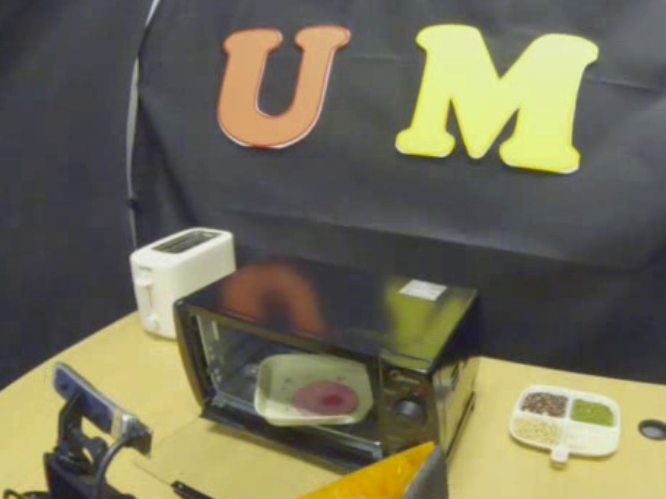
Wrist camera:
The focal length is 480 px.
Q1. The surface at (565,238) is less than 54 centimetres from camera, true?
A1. No.

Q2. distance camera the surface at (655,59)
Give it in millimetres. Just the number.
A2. 597

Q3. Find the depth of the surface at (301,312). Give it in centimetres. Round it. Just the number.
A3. 56

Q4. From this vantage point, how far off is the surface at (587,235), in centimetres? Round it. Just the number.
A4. 71

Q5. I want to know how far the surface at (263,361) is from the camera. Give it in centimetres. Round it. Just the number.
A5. 66

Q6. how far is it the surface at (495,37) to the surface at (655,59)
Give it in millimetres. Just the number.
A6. 293

